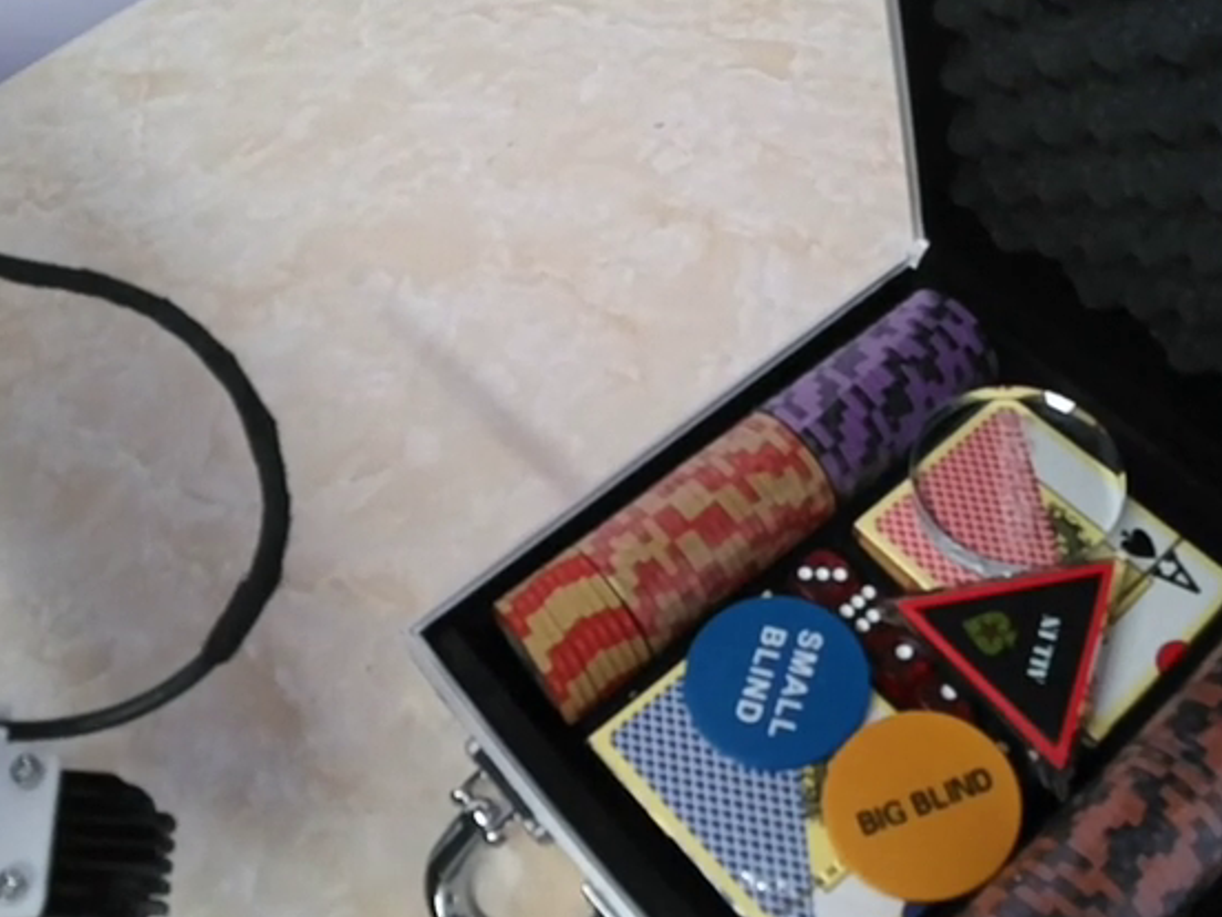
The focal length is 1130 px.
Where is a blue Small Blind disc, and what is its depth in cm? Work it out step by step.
Pixel: (778, 681)
Edge pixels: (694, 642), (860, 725)
Span in the image = sqrt((860 - 694)^2 + (725 - 642)^2) = 186 px
Actual span: about 4.9 cm
Distance from the camera = focal length * actual span / span in the image = 1130 * 4.9 / 186 = 29.8 cm
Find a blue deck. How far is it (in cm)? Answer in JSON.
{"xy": [718, 780], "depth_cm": 27.8}
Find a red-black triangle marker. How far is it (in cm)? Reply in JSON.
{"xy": [1017, 647], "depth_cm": 27.9}
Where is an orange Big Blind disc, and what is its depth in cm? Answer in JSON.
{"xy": [924, 805], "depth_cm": 26.4}
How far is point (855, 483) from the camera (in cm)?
32.0
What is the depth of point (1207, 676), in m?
0.264
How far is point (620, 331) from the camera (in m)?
0.405
